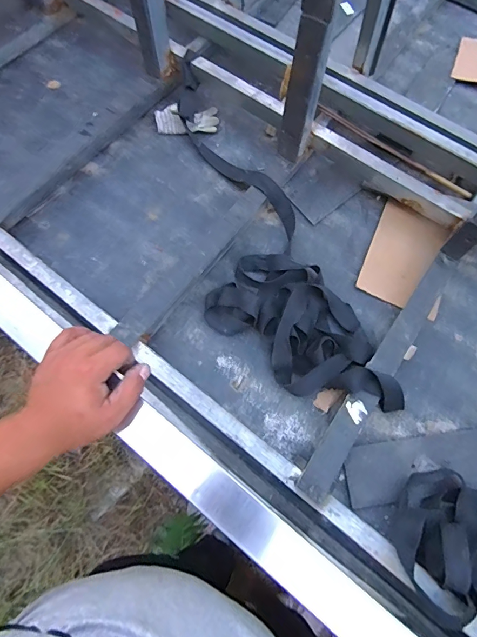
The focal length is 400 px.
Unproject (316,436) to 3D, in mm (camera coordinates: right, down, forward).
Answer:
(154, 221, 806)

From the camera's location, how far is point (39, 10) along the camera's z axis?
1.06m

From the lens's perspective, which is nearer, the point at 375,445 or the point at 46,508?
the point at 375,445

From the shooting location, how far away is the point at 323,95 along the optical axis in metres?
0.94

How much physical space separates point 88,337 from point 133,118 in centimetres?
72.5

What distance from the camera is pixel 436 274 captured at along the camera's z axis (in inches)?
31.43

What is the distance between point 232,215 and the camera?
86.2cm

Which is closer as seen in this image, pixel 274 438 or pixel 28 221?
pixel 274 438

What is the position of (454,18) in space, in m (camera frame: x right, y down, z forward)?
(0.654, -0.907, 1.048)

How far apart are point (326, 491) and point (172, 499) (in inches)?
31.16

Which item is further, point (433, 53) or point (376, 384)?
point (433, 53)

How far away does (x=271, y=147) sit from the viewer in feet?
3.25

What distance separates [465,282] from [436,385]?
0.24 metres

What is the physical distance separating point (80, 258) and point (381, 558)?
80.5 cm

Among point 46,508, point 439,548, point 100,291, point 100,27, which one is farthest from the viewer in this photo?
point 46,508

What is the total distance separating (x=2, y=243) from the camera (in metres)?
0.86

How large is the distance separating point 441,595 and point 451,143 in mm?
847

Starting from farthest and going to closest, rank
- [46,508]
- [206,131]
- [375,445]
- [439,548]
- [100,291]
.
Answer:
[46,508] > [206,131] > [100,291] > [375,445] > [439,548]

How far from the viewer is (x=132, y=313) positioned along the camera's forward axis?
811 millimetres

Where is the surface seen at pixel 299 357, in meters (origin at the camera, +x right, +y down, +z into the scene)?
(0.125, 0.073, 0.820)

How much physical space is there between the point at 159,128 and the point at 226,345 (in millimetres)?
589

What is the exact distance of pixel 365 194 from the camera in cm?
94.3

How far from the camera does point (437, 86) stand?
1.00 meters
